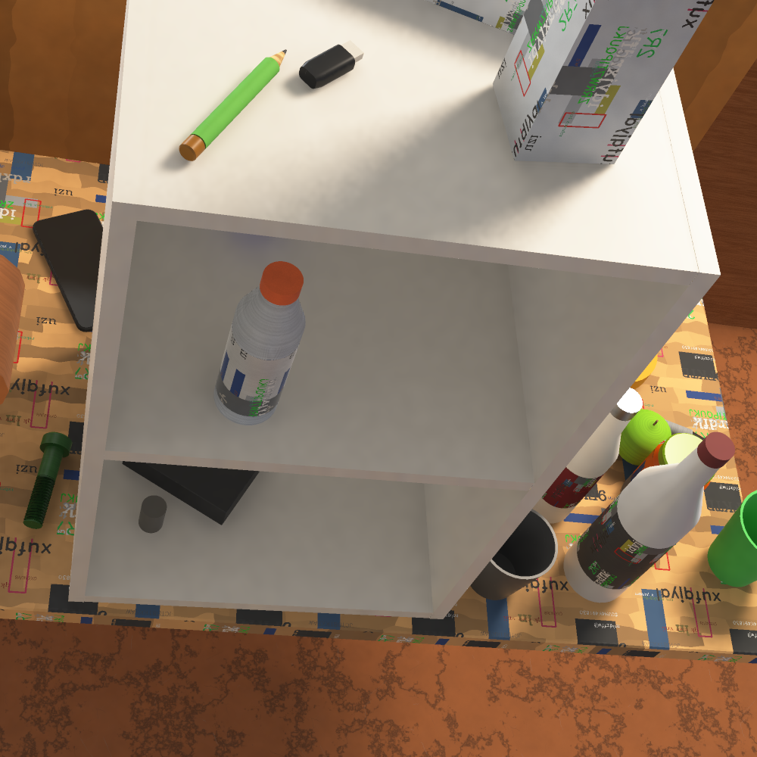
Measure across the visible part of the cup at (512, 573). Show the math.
Physical span ≈ 10.5 cm
Edges: (491, 600), (551, 526)
Apparent span = √((551 − 491)² + (600 − 526)²) = 95 px
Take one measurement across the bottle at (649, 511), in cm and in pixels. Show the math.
Physical span ≈ 7.4 cm
Edges: (625, 487), (678, 541)
Apparent span = √((678 − 625)² + (541 − 487)²) = 76 px
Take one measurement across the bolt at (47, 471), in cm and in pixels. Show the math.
Physical span ≈ 10.4 cm
Edges: (32, 527), (59, 433)
Apparent span = √((59 − 32)² + (527 − 433)²) = 98 px
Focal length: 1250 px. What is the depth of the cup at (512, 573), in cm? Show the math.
Distance from the camera = focal length × physical span ÷ apparent span = 1250 × 10.5 ÷ 95 = 138.2 cm
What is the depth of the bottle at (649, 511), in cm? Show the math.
Distance from the camera = focal length × physical span ÷ apparent span = 1250 × 7.4 ÷ 76 = 121.7 cm
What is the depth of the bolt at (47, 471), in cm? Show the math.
Distance from the camera = focal length × physical span ÷ apparent span = 1250 × 10.4 ÷ 98 = 132.7 cm
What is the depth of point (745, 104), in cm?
220.9
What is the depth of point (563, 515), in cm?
142.1
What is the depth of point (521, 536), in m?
1.359
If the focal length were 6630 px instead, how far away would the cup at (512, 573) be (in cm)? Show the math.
Distance from the camera = focal length × physical span ÷ apparent span = 6630 × 10.5 ÷ 95 = 732.8 cm
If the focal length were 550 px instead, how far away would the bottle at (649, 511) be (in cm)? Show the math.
Distance from the camera = focal length × physical span ÷ apparent span = 550 × 7.4 ÷ 76 = 53.6 cm
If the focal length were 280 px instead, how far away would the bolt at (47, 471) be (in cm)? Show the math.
Distance from the camera = focal length × physical span ÷ apparent span = 280 × 10.4 ÷ 98 = 29.7 cm
